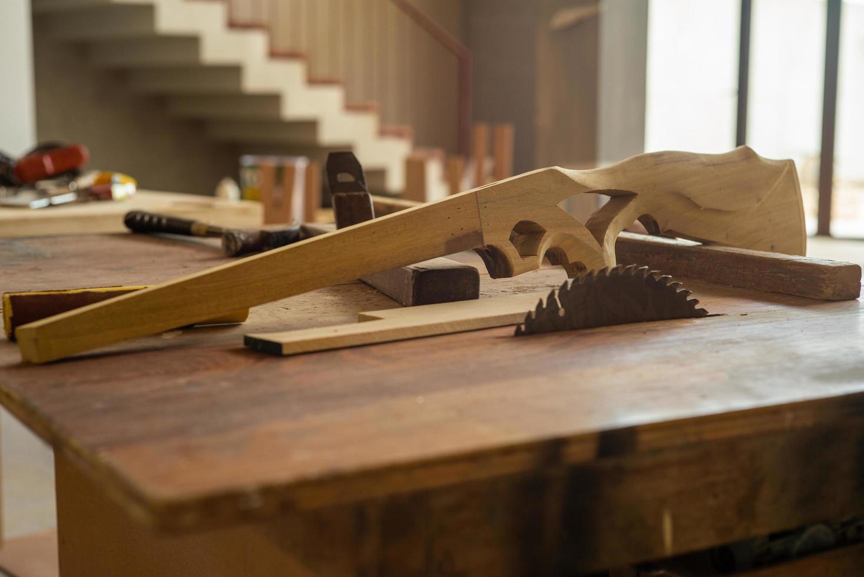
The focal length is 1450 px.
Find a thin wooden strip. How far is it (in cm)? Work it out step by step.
Position in the image: (399, 325)
Endpoints: (249, 347), (544, 295)
Span in the image = sqrt((544 - 249)**2 + (347 - 295)**2) = 300 px
True span ~ 28.1 cm
Distance from the camera = focal length * true span / span in the image = 1450 * 28.1 / 300 = 135.8 cm
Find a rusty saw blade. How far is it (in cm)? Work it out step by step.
Position in the image: (611, 301)
Endpoints: (516, 328), (688, 290)
Span in the image = sqrt((688 - 516)**2 + (328 - 290)**2) = 176 px
True span ~ 16.9 cm
Distance from the camera = focal length * true span / span in the image = 1450 * 16.9 / 176 = 139.2 cm
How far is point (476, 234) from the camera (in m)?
1.411
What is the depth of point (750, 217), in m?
1.656
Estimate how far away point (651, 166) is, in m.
1.540
